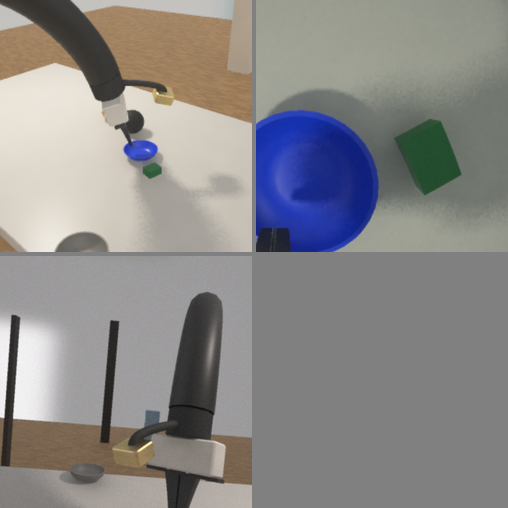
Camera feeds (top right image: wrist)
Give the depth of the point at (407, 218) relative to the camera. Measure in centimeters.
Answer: 16.9cm or so.
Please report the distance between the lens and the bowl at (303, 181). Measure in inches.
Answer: It's about 5.9in away.
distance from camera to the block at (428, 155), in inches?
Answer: About 5.8in from the camera.
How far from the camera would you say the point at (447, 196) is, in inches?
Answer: About 6.8in from the camera.
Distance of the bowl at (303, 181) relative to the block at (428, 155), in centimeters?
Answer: Roughly 7.6cm.
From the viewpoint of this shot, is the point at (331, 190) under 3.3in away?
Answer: No
